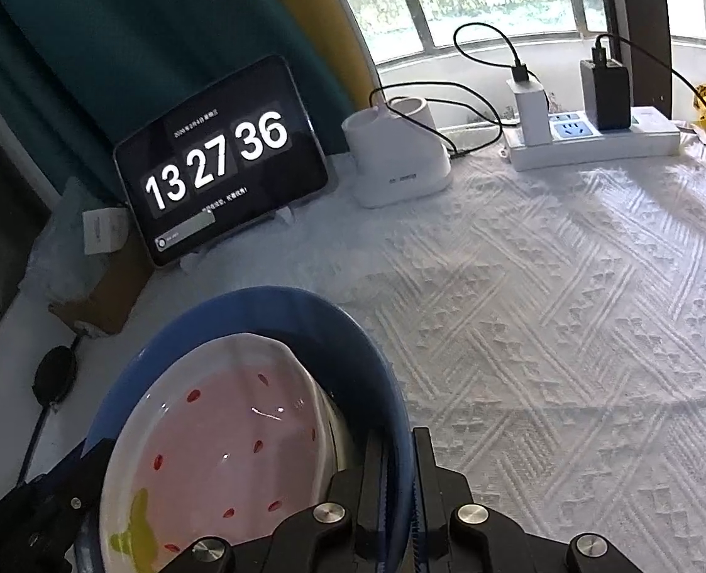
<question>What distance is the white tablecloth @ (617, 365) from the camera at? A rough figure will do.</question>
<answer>18 cm</answer>
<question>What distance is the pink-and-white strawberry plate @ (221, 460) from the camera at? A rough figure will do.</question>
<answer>15 cm</answer>
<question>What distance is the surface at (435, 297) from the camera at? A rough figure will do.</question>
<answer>27 cm</answer>
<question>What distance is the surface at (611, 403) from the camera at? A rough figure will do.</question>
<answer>17 cm</answer>
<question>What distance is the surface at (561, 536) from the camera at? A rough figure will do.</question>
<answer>13 cm</answer>
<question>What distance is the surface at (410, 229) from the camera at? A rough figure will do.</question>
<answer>33 cm</answer>
